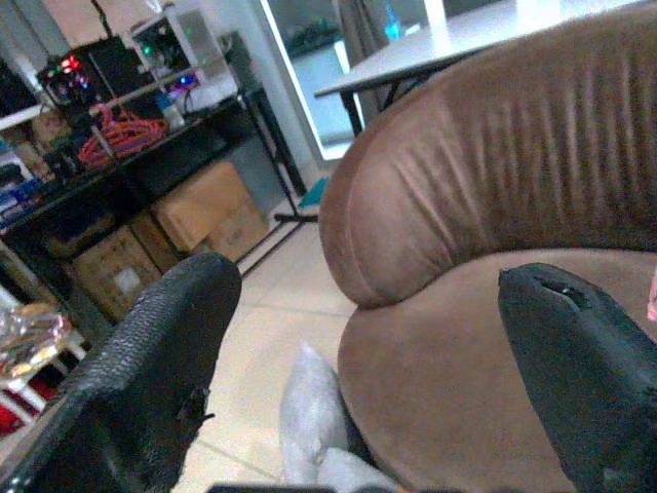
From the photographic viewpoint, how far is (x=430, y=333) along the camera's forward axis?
0.685 meters

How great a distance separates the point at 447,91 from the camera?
79.4 cm

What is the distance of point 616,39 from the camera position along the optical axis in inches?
25.78

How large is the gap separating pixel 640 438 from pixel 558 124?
74.8cm

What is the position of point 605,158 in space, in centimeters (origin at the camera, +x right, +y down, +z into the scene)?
(44.1, -14.2, 67.3)

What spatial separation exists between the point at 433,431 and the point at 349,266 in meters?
0.319

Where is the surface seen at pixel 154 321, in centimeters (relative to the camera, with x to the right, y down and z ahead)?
(-2.9, 1.2, 6.7)

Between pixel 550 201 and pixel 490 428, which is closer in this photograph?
pixel 490 428

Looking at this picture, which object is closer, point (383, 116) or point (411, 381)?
point (411, 381)

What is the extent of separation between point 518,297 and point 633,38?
76.8 cm

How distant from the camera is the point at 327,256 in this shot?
0.782 metres

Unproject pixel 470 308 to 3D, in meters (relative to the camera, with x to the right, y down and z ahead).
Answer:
(0.232, 0.105, 0.704)

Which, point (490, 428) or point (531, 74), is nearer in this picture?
point (490, 428)

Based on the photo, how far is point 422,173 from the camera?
785 millimetres

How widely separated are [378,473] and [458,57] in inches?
32.30

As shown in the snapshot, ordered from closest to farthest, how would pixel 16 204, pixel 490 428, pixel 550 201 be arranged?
1. pixel 490 428
2. pixel 550 201
3. pixel 16 204

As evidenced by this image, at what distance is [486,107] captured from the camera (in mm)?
759

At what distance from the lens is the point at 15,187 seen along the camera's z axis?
1.643 metres

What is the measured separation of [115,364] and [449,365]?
60.7 cm

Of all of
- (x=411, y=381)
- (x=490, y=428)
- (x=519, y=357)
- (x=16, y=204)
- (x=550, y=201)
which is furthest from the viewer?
(x=16, y=204)

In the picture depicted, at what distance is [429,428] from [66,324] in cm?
142.2

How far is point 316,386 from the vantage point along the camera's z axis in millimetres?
712

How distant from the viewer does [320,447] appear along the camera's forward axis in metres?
0.616
